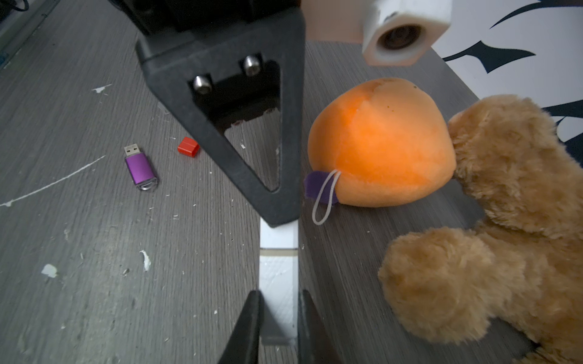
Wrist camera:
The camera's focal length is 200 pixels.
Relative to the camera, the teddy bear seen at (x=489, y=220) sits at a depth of 18.8 cm.
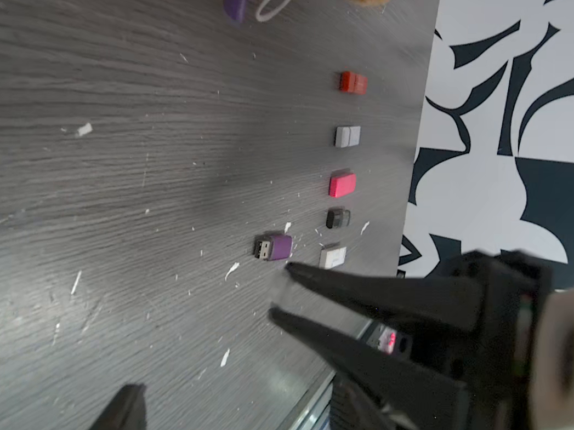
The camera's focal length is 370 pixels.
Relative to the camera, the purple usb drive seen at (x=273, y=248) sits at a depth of 27.1 cm.
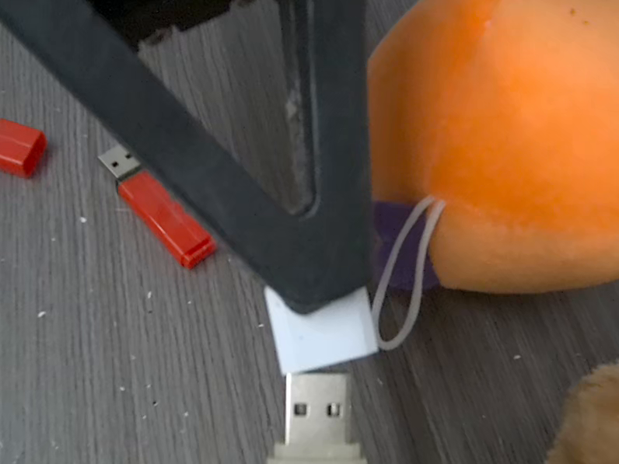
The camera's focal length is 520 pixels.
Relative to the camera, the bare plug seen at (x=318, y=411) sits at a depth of 8.9 cm.
